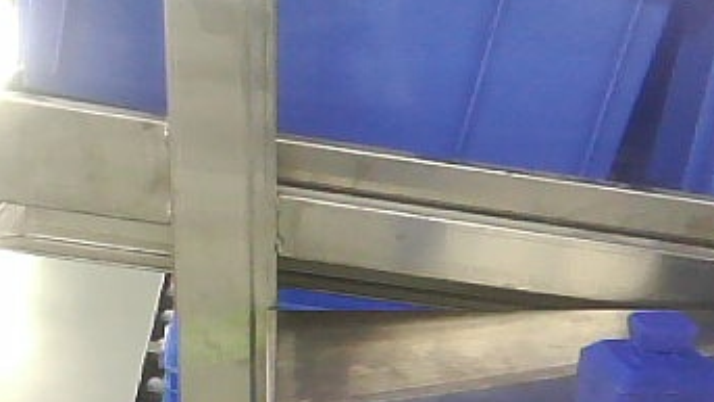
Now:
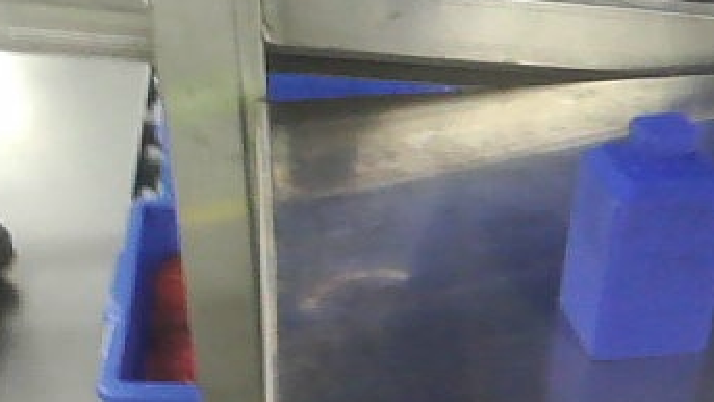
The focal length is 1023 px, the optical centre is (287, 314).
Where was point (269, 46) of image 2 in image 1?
[282, 260]
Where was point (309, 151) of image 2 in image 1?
[314, 353]
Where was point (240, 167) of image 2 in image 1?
[246, 372]
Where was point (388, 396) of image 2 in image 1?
out of view
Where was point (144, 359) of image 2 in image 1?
out of view
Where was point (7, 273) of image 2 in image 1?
out of view
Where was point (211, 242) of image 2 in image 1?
out of view
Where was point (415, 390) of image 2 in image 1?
out of view
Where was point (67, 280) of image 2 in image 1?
out of view
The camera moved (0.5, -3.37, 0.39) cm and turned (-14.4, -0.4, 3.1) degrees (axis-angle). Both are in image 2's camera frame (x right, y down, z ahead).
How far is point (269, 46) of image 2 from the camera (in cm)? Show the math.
Match in image 1: (282, 260)
Lens distortion: small
With the camera's turn undone = (282, 260) rotated by (14.4, 0.4, -3.1) degrees = (279, -7)
Parallax in y = -7 - 46 = -53 px
Pixels from centre = -7 - 314 = -321 px
Depth = (focal length × move down - pixels from centre × move ahead) / parallax = (1023 × (-3.37) - (-321) × 0.39) / (-53) = (-3447.51 - (-125.19)) / (-53) = -3322.32 / (-53) = 62.7 cm
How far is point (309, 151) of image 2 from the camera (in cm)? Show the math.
Match in image 1: (314, 353)
Lens distortion: small
With the camera's turn undone = (314, 353) rotated by (14.4, 0.4, -3.1) degrees = (317, 91)
Parallax in y = 91 - 151 = -60 px
Pixels from centre = 91 - 314 = -223 px
Depth = (focal length × move down - pixels from centre × move ahead) / parallax = (1023 × (-3.37) - (-223) × 0.39) / (-60) = (-3447.51 - (-86.97)) / (-60) = -3360.54 / (-60) = 56.0 cm
